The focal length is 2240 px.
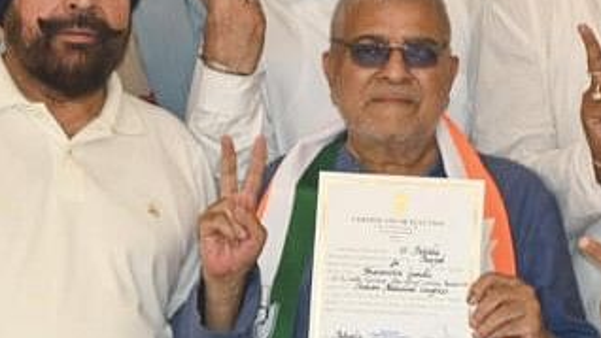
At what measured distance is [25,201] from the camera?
450 centimetres

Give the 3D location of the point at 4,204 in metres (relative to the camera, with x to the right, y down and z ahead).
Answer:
(-0.59, 0.07, 4.49)

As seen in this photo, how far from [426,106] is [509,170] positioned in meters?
0.24

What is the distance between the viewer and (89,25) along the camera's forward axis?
462cm

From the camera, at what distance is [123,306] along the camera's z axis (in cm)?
450

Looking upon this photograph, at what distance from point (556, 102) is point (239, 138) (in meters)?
0.74

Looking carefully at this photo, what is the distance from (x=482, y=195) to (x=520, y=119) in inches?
19.8

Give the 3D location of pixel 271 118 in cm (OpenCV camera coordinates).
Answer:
(-7, -12, 530)

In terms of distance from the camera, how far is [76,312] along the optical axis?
4.45 meters

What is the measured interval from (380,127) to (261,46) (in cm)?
38

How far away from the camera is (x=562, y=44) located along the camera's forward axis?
5124 mm

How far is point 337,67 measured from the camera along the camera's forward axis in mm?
4815

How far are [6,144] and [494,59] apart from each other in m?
1.22

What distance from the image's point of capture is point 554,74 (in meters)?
5.11

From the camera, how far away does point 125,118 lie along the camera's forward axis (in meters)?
4.72

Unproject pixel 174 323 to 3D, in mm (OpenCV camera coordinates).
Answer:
(-259, 319, 4632)

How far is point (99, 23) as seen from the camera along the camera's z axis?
15.2ft

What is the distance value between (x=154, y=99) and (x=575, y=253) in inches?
49.6
